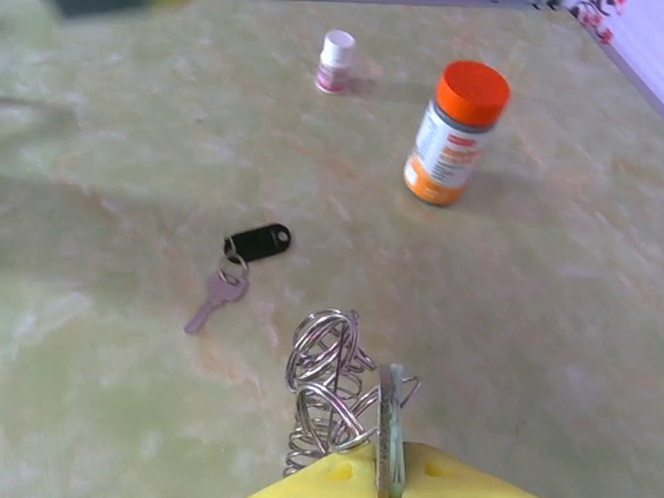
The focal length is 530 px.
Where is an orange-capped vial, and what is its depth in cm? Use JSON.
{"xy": [472, 94], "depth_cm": 36.2}
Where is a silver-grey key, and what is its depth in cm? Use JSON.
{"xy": [223, 287], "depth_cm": 35.5}
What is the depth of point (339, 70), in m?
0.479
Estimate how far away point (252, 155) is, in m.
0.431
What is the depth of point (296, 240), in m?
0.393
